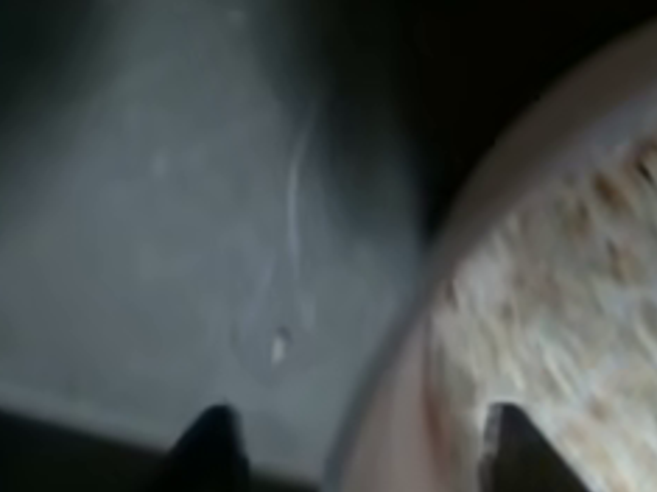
Q1. Is pixel (93, 412) at a shallower depth than pixel (471, 392)?
A1. nope

Q2. For this image, determine the depth of pixel (638, 415). I need it in centimeters. Just the number.
A2. 11.5

Q3. Is pixel (588, 308) farther from the camera than pixel (191, 356), or is it the other way around?
A3. pixel (191, 356)

Q4. I need to know if pixel (384, 236) is closer than 18 cm to the camera.
A4. yep

Q5. Give me the depth of pixel (54, 356). I need it in centimeters. Just the number.
A5. 14.0

